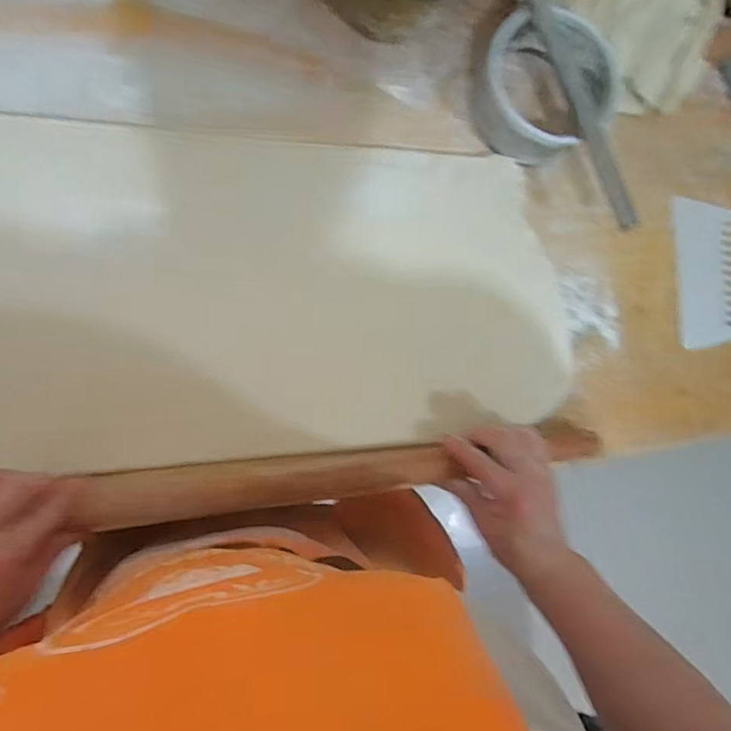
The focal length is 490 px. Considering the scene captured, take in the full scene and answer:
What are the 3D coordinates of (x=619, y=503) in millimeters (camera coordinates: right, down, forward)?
(789, 428, 1543)

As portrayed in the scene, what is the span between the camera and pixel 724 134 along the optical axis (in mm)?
545

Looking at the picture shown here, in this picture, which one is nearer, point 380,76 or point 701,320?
point 380,76

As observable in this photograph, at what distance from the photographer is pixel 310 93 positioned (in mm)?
472

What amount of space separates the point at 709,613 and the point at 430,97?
5.536ft

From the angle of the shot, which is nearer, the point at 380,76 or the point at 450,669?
the point at 450,669

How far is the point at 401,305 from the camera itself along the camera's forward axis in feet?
1.668

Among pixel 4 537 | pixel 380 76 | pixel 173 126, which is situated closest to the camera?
pixel 4 537

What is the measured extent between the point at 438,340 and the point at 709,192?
0.361 metres

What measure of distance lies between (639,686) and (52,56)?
0.682m

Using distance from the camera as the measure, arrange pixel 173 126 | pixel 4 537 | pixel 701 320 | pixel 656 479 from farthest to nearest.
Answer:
pixel 656 479
pixel 701 320
pixel 173 126
pixel 4 537

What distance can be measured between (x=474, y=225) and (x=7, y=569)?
0.478 meters

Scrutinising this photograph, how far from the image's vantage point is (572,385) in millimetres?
518

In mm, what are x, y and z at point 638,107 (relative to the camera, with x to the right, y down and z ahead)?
(291, -275, 522)

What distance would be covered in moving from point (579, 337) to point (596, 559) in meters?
1.368

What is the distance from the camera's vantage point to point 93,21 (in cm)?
41.8

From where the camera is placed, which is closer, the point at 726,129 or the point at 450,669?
the point at 450,669

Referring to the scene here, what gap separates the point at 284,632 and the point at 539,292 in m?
0.419

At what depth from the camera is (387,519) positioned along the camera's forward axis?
63.7 centimetres

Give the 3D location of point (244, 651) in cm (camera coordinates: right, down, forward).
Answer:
(-4.7, 11.1, 19.4)

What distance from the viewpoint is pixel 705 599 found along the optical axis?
1.475 meters

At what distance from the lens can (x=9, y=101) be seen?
1.312 ft

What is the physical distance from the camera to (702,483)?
4.793 feet
